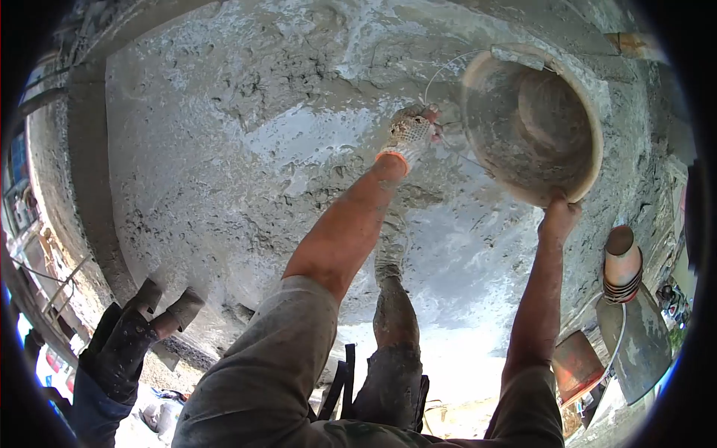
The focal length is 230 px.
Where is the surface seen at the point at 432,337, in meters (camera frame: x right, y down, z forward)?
(0.382, 0.569, 0.947)

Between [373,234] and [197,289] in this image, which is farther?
[197,289]

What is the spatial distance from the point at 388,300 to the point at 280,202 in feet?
1.36

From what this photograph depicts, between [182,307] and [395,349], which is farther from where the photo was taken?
[182,307]

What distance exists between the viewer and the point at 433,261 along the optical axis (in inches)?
27.66

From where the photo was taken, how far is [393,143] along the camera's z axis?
1.063ft

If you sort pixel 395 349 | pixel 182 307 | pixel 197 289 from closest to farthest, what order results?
pixel 395 349, pixel 182 307, pixel 197 289

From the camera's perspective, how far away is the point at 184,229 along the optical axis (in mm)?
678

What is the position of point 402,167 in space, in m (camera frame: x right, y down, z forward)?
(0.073, -0.075, 0.323)

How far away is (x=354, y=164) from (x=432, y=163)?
0.20 metres

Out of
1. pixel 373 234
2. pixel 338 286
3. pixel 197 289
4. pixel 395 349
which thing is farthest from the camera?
pixel 197 289

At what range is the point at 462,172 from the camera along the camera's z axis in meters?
0.56

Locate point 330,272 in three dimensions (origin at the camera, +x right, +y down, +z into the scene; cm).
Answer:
(-2.5, 6.2, 25.7)

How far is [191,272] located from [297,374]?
2.984 ft

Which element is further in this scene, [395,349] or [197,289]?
[197,289]

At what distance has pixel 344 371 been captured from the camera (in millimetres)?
398

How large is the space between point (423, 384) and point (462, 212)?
18.10 inches

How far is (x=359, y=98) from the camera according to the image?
51.8 centimetres

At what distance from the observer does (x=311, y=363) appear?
16.4 cm

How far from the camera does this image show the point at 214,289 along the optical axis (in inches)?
32.10

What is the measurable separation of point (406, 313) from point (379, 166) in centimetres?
34.5

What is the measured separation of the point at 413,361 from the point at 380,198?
0.29 m

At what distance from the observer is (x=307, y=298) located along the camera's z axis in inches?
8.11
